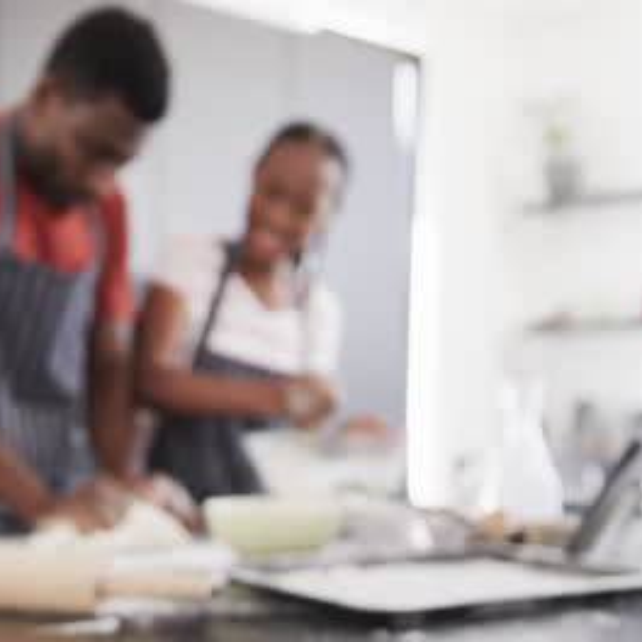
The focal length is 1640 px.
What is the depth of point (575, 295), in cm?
380.0
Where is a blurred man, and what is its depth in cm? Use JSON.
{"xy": [10, 300], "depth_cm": 257.9}
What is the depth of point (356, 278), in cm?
308.5
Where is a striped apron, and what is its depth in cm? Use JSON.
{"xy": [6, 385], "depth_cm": 258.8}
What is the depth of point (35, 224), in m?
2.611
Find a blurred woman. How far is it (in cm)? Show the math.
Pixel: (244, 322)
Opposite edges: (190, 492), (312, 127)
Apparent span = sqrt((312 - 190)^2 + (492 - 127)^2) = 385 px
Actual span: about 67.8 cm
Distance = focal length * actual span / apparent span = 1640 * 67.8 / 385 = 288.8 cm
